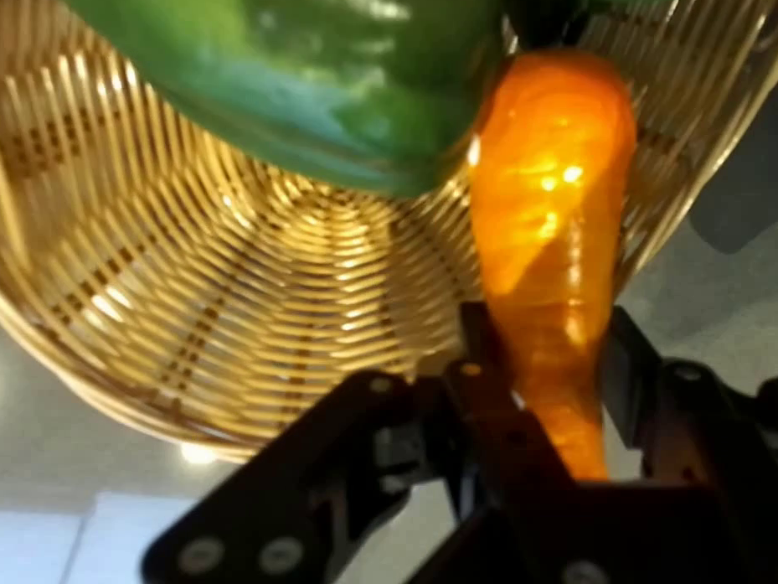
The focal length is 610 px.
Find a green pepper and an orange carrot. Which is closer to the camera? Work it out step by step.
Green pepper: pixel (299, 90), depth ≈ 9.8 cm
Orange carrot: pixel (553, 214), depth ≈ 13.6 cm
Compare the depths: 9.8 < 13.6
Closer: green pepper
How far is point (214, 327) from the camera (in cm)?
17.6
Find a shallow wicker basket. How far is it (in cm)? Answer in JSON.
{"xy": [173, 341], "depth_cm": 16.8}
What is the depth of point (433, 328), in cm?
18.5
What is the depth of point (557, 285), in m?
0.140
